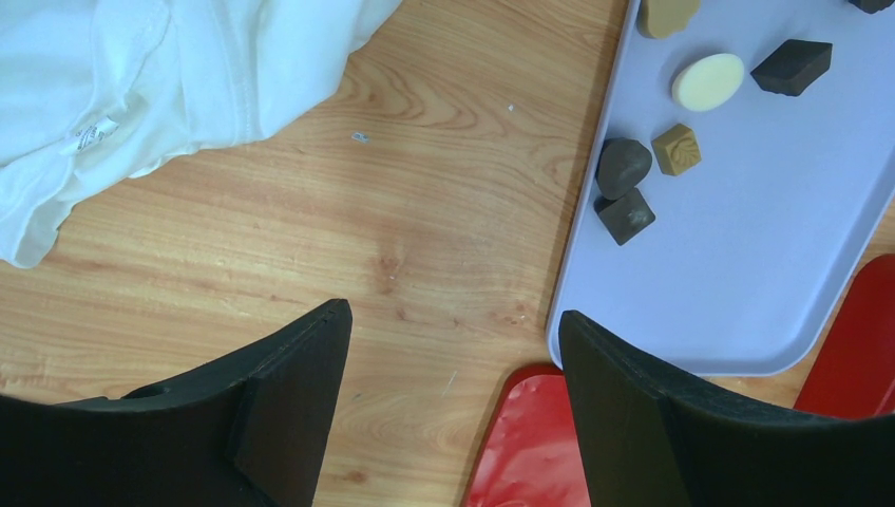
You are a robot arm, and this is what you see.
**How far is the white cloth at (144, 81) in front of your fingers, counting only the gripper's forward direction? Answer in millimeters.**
73 millimeters

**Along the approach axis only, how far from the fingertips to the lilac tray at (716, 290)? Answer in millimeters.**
111 millimeters

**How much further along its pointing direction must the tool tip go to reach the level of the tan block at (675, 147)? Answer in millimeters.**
134 millimeters

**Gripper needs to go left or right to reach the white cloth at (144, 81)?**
left

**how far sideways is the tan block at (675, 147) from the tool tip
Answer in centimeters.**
right by 12 centimeters

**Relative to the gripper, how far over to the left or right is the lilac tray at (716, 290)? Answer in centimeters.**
right by 18 centimeters

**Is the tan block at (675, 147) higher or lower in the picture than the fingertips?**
higher

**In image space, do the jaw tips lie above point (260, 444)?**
yes

